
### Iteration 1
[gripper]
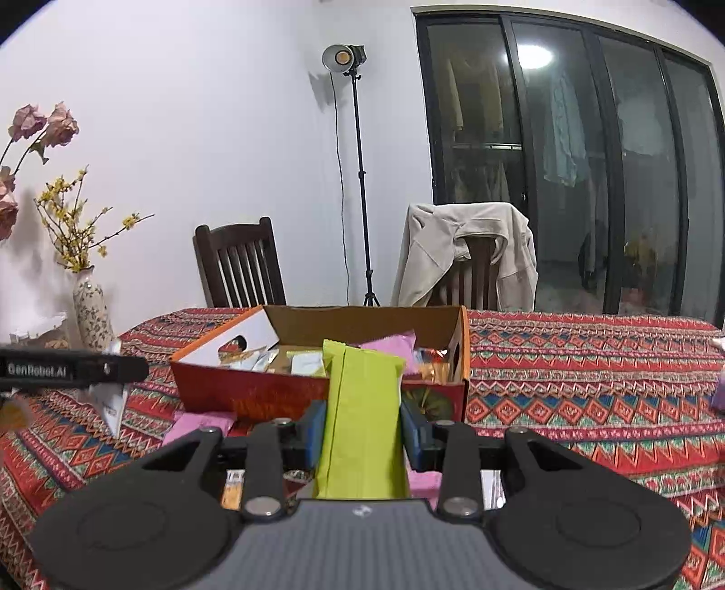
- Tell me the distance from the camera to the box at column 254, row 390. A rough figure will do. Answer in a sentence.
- The camera is 318 mm from the box at column 254, row 390.
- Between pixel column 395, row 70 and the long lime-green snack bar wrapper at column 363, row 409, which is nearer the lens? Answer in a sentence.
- That would be the long lime-green snack bar wrapper at column 363, row 409.
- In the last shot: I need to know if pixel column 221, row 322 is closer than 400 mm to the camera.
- no

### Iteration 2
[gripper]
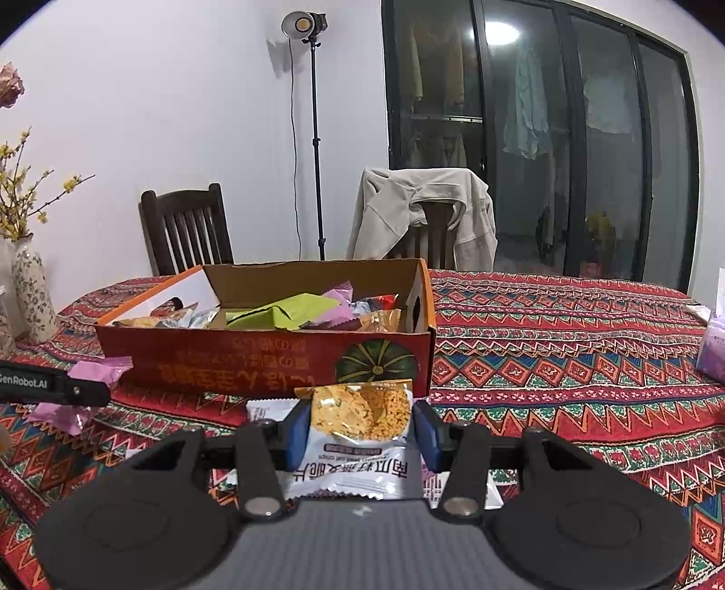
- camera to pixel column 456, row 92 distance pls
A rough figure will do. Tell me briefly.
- Around 1624 mm.

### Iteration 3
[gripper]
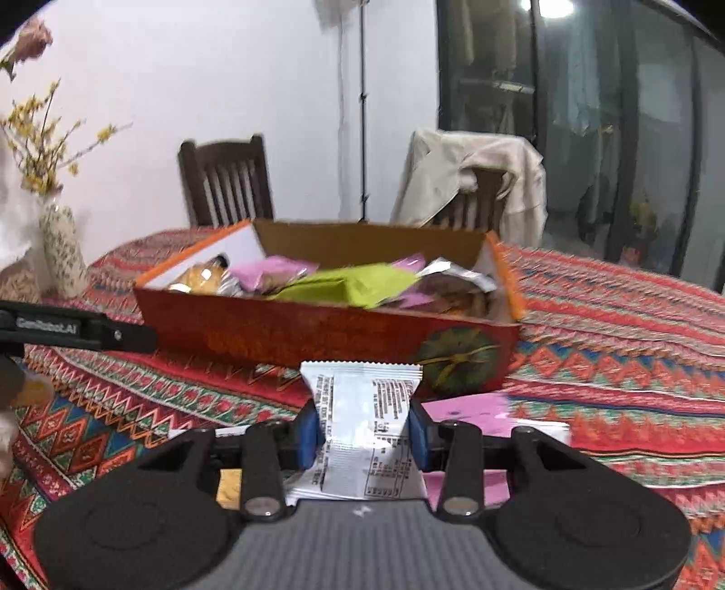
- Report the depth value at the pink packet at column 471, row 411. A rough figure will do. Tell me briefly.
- Depth: 189 mm.
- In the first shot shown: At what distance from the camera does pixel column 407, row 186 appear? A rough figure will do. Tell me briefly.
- Depth: 1777 mm.
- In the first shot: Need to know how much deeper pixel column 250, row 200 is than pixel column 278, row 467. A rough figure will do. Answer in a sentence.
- That's about 1073 mm.
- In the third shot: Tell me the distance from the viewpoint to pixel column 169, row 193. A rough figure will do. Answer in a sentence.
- It's roughly 734 mm from the lens.
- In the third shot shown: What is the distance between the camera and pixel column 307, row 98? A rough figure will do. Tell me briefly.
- 1244 mm.
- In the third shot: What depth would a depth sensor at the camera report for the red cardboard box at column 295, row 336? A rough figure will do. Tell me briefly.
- 236 mm, roughly.
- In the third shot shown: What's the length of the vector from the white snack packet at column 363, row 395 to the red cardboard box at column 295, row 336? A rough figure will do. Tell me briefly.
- Around 119 mm.
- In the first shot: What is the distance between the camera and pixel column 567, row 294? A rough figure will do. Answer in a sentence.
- The depth is 2046 mm.
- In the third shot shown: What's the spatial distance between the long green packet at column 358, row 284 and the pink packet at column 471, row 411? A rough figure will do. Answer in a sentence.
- I get 109 mm.
